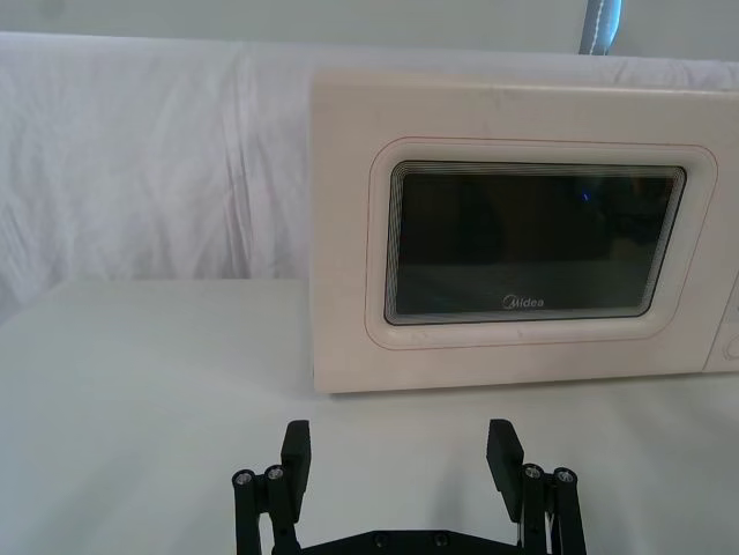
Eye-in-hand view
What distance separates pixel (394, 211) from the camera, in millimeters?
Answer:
319
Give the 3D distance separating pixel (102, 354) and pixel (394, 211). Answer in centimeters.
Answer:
33.2
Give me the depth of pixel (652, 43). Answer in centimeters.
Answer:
87.7
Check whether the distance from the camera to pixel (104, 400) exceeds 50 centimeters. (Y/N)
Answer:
N
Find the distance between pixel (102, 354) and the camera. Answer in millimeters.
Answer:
447
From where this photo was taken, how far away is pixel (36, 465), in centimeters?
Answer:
31.7
